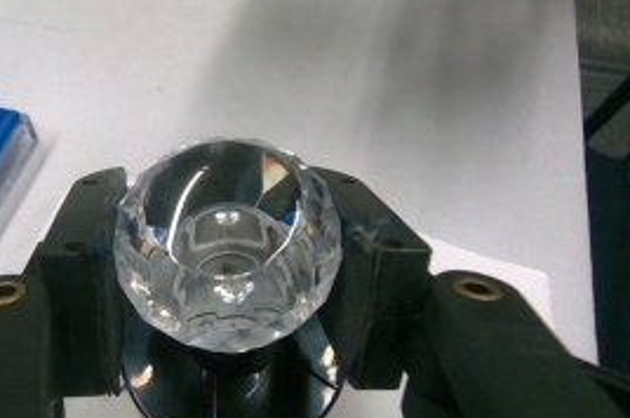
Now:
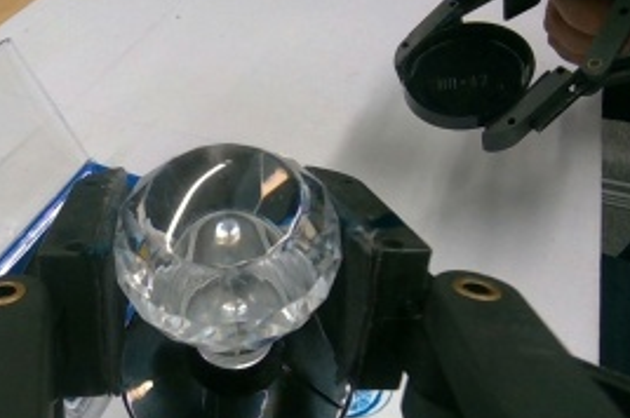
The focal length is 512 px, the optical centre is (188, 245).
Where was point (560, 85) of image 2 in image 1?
out of view
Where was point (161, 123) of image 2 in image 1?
out of view
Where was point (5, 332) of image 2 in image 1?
on the gripper
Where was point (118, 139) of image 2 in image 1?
out of view
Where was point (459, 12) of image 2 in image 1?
out of view
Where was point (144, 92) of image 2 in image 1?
out of view
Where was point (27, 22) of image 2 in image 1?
out of view
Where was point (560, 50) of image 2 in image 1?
out of view
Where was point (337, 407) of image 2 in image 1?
on the gripper
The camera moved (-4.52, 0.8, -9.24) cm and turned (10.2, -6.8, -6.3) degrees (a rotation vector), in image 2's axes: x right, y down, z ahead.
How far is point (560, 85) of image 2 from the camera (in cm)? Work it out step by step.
Same point in image 1: out of view, so can't triangulate
Estimated depth: about 21.4 cm
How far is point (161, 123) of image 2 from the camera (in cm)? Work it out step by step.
Same point in image 1: out of view, so can't triangulate
Estimated depth: about 36.5 cm
